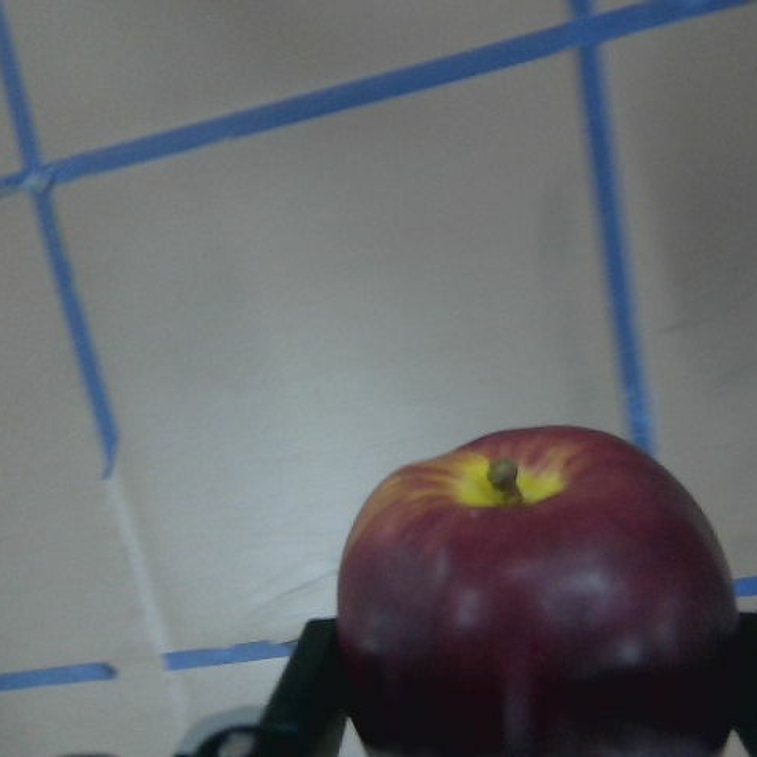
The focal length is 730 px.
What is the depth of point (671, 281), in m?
0.295
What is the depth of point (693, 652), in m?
0.130
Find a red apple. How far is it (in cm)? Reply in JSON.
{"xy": [535, 590], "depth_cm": 12.6}
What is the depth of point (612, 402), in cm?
30.9
